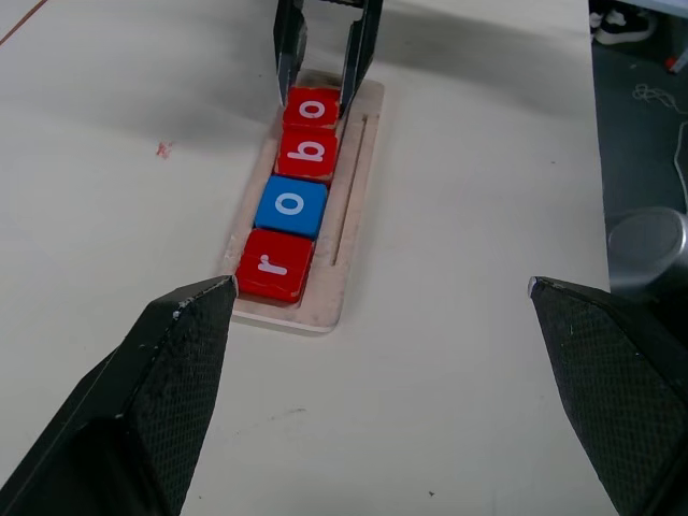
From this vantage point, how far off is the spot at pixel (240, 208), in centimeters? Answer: About 21.6 cm
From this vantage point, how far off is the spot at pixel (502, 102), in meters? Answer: About 0.275 m
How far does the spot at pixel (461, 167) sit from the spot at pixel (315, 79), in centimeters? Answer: About 10.6 cm
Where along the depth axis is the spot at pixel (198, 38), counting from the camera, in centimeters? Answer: About 27.0 cm
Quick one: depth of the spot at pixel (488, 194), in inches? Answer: About 9.4 in
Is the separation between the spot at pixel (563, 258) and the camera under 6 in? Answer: Nope
